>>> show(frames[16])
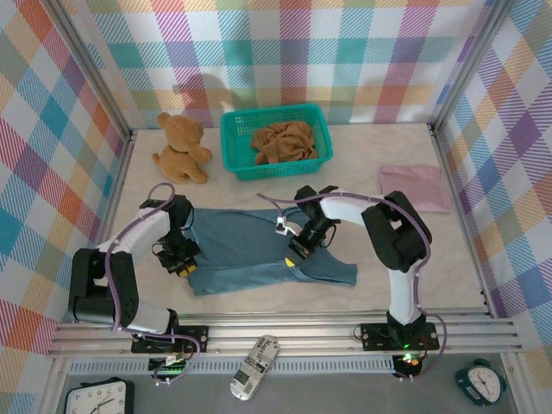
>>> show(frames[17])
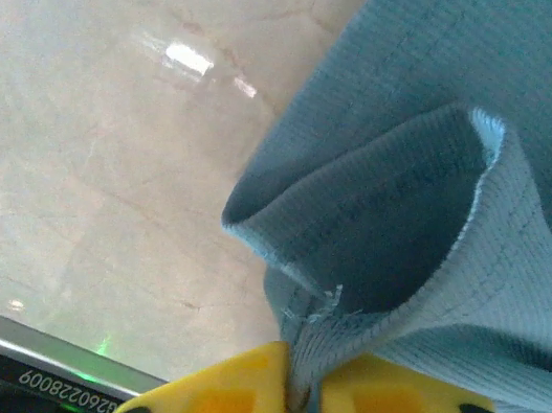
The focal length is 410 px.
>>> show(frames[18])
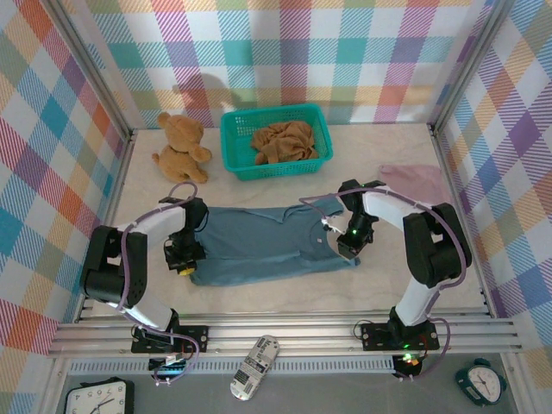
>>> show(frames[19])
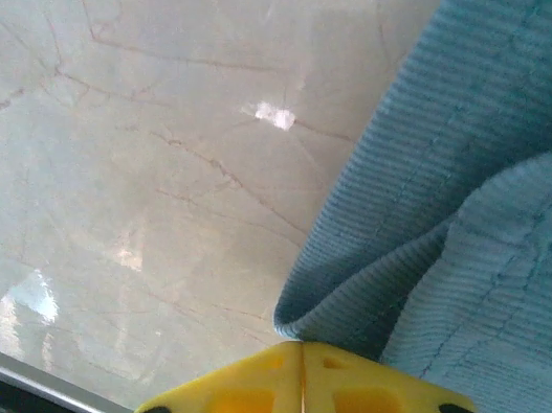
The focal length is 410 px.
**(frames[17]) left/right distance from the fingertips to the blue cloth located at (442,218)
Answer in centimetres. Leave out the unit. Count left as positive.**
-3.6

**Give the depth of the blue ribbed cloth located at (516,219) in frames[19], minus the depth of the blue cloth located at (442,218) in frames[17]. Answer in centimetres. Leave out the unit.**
-3.6

